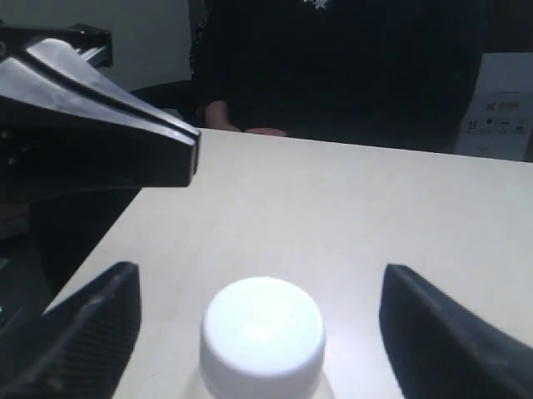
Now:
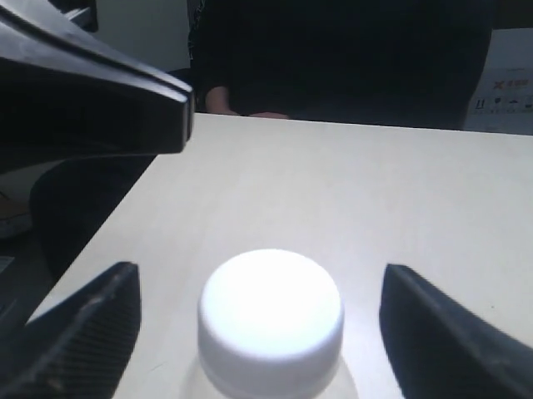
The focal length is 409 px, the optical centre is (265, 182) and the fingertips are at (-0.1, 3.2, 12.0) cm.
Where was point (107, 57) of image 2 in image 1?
[127, 104]
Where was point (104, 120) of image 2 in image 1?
[121, 159]
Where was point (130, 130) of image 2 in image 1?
[143, 168]
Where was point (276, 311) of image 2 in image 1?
[269, 333]
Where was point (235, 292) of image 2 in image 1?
[234, 316]
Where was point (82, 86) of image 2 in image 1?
[104, 130]
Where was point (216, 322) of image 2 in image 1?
[217, 342]
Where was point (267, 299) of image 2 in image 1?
[261, 323]
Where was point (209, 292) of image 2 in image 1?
[211, 315]
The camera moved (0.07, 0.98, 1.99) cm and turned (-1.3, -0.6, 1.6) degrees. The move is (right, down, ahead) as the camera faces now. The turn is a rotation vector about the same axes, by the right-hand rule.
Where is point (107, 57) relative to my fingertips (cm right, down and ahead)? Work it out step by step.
Same point in image 1: (127, 104)
Lens distortion: small
With the camera's turn undone = (127, 104) rotated by (1.3, 0.6, -1.6) degrees = (129, 98)
Shift in y = 98 - 57 = 41 px
Pixels from centre = 98 - 182 = -84 px
Depth = (focal length * move down - pixels from centre * move ahead) / shift = (409 * 0.98 - (-84) * 1.99) / 41 = (400.82 - (-167.16)) / 41 = 567.98 / 41 = 13.9 cm
Right of the camera = (x - centre x) * depth / focal length = (107 - 265) * 13.9 / 409 = -5.4 cm
Down from the camera = (y - centre y) * depth / focal length = (57 - 182) * 13.9 / 409 = -4.2 cm
From the fingertips = (right, down, depth) - fingertips = (-5.4, -4.2, 13.9) - (-0.1, 3.2, 12.0) = (-5.3, -7.4, 1.9) cm
Between the fingers? no
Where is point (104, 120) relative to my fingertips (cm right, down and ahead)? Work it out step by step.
Same point in image 1: (121, 159)
Lens distortion: small
With the camera's turn undone = (121, 159) rotated by (1.3, 0.6, -1.6) degrees = (125, 154)
Shift in y = 154 - 120 = 34 px
Pixels from centre = 154 - 182 = -28 px
Depth = (focal length * move down - pixels from centre * move ahead) / shift = (409 * 0.98 - (-28) * 1.99) / 34 = (400.82 - (-55.72)) / 34 = 456.54 / 34 = 13.4 cm
Right of the camera = (x - centre x) * depth / focal length = (104 - 265) * 13.4 / 409 = -5.3 cm
Down from the camera = (y - centre y) * depth / focal length = (120 - 182) * 13.4 / 409 = -2.0 cm
From the fingertips = (right, down, depth) - fingertips = (-5.3, -2.0, 13.4) - (-0.1, 3.2, 12.0) = (-5.2, -5.2, 1.4) cm
Between the fingers? no
